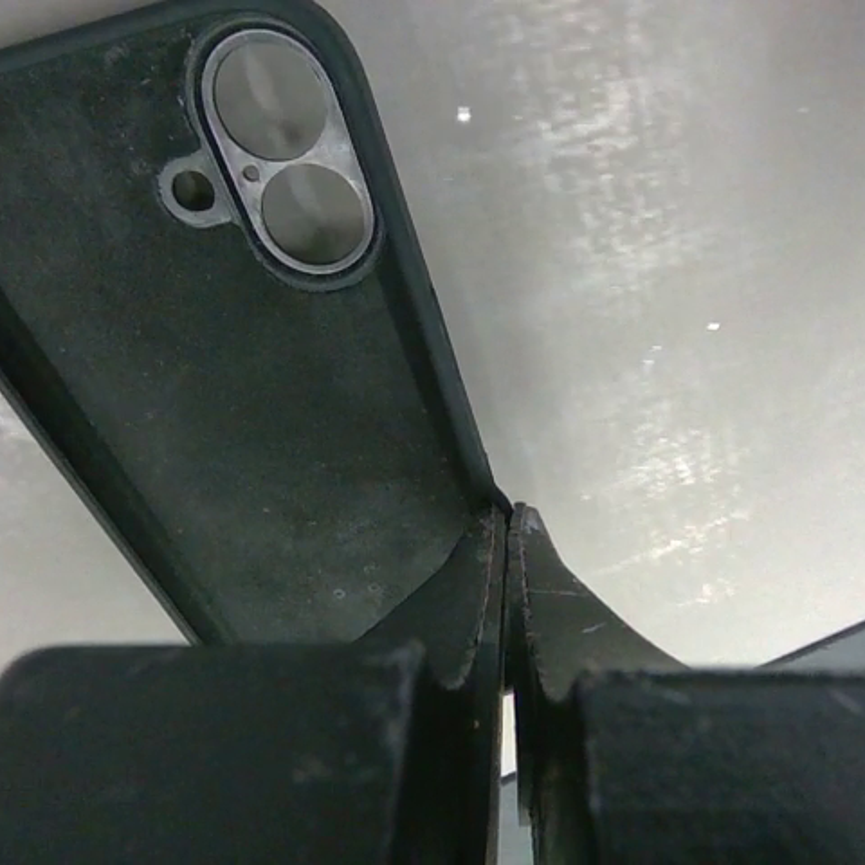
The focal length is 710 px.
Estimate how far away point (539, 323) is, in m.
0.149
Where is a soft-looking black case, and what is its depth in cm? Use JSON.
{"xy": [267, 433], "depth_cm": 14.0}
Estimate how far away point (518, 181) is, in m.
0.133
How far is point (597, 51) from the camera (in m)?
0.125
